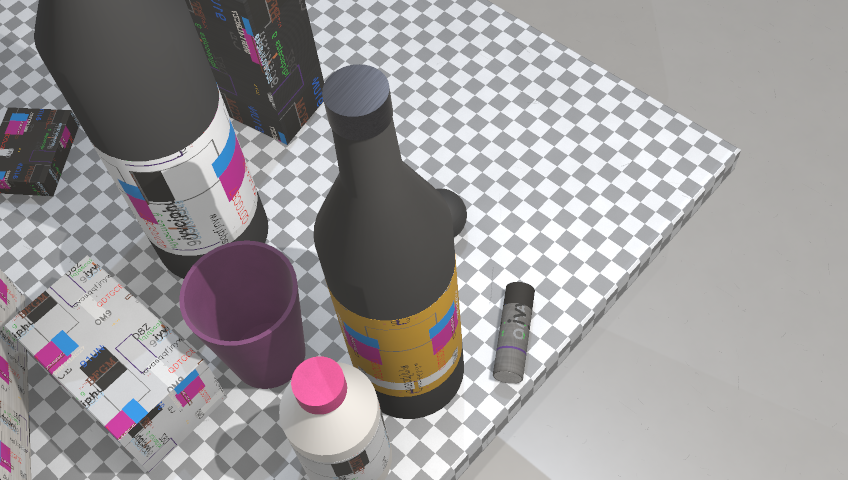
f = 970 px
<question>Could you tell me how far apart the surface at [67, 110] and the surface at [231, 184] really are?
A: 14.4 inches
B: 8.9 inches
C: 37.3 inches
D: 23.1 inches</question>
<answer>B</answer>
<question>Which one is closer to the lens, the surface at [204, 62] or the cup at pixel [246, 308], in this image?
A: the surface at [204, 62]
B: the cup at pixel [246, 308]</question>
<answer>A</answer>
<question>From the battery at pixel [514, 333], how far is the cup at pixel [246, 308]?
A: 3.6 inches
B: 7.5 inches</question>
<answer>B</answer>
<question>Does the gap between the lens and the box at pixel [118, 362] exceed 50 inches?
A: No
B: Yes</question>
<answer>A</answer>
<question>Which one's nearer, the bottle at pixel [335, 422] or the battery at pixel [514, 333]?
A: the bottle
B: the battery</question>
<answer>A</answer>
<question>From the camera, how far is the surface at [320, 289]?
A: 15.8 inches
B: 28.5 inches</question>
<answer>B</answer>
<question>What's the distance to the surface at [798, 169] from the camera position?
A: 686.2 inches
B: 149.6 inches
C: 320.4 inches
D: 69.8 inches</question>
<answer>D</answer>
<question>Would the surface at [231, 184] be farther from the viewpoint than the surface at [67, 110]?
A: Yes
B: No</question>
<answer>B</answer>
